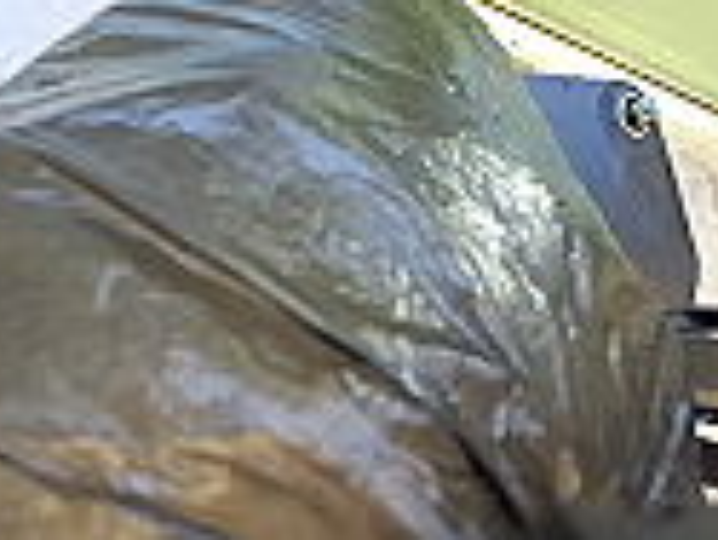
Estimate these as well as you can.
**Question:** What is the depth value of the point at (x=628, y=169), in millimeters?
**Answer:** That's 588 mm.

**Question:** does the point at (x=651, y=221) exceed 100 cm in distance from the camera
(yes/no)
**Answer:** no

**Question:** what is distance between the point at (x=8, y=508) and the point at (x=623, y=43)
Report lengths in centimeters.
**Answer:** Estimated: 111.0 cm.

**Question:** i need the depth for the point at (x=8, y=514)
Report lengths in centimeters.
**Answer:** Its depth is about 8.8 cm.

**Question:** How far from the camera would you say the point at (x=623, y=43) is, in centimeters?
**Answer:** Looks like 93.7 cm.

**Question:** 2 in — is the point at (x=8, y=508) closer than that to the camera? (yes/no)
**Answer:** no

